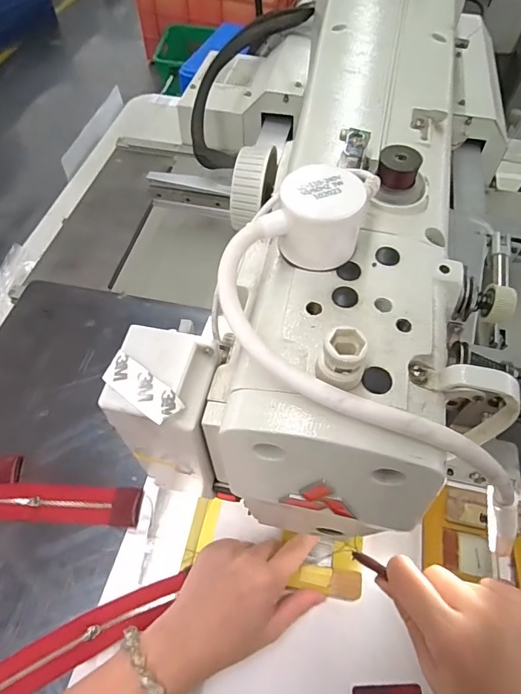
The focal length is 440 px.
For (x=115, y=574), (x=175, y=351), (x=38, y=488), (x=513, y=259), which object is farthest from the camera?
(x=513, y=259)

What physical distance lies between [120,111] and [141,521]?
3.120 ft

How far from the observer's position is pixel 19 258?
701mm

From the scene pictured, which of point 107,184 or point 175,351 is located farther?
point 107,184

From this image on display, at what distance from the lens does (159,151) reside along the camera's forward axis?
74.6cm

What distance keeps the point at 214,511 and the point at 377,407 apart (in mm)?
282

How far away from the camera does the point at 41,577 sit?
1.227 feet

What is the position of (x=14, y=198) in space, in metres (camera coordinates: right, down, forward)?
(-1.246, -0.754, 2.221)

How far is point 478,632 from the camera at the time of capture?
8.67 inches

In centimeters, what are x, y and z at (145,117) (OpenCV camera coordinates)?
(-27.2, -54.1, 103.3)

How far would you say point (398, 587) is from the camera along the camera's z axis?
252mm

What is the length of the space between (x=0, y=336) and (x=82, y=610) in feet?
1.027

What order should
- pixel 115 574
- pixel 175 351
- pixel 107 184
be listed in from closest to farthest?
pixel 175 351 → pixel 115 574 → pixel 107 184

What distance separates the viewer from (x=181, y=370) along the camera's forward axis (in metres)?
0.200

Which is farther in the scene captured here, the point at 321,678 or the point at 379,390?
the point at 321,678

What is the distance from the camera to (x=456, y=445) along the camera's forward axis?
16.8 cm

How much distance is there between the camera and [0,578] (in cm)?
37.2

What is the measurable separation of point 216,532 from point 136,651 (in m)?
0.111

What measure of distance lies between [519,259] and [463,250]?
14.4 centimetres

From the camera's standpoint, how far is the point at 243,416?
18.3 cm

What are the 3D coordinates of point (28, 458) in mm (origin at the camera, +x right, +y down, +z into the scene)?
(-232, 111, 438)

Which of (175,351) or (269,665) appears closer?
(175,351)

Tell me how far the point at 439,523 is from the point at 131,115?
3.421 ft
